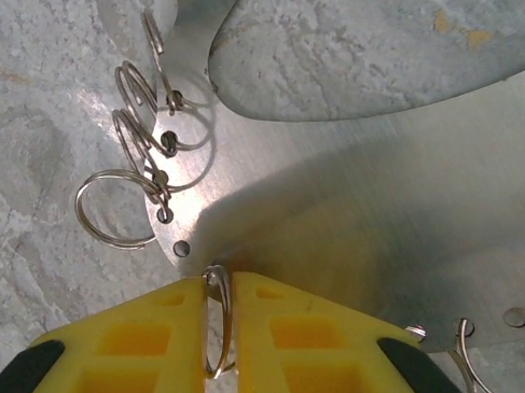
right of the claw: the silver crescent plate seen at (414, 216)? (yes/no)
Yes.
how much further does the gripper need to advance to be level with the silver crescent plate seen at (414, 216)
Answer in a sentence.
The gripper's remaining advance to be level with the silver crescent plate seen at (414, 216) is 0.5cm.
